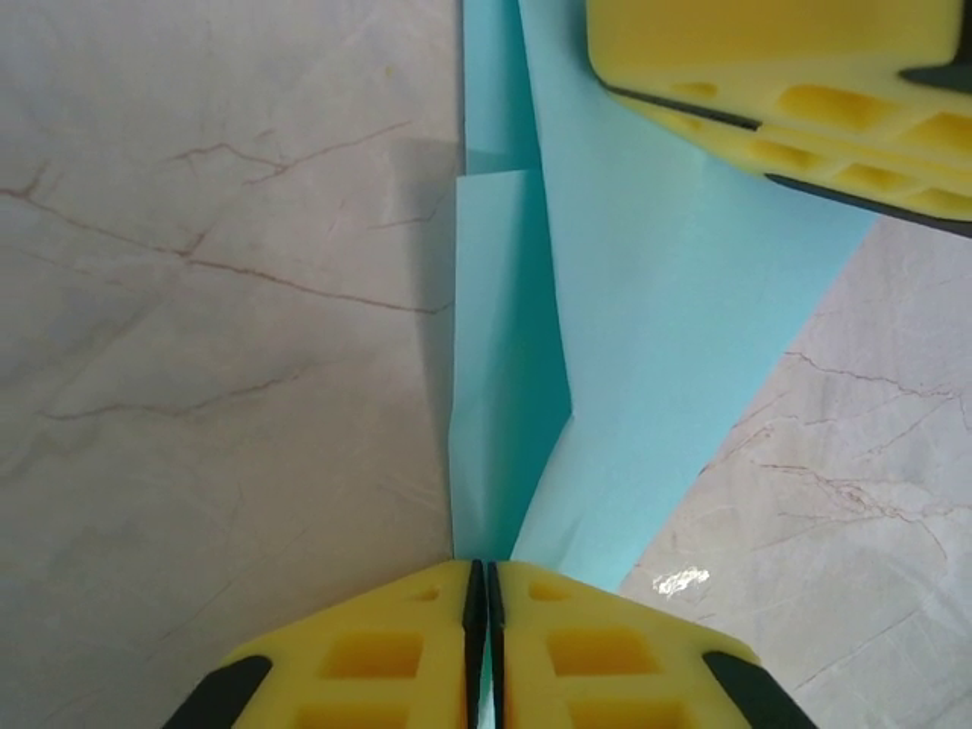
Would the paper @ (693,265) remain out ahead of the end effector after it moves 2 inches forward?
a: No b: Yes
a: No
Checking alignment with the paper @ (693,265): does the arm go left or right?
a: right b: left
a: right
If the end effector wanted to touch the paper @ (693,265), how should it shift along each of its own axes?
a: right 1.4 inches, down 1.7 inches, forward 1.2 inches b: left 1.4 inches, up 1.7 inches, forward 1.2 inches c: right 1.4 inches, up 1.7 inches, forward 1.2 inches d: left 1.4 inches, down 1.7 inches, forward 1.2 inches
c: right 1.4 inches, up 1.7 inches, forward 1.2 inches
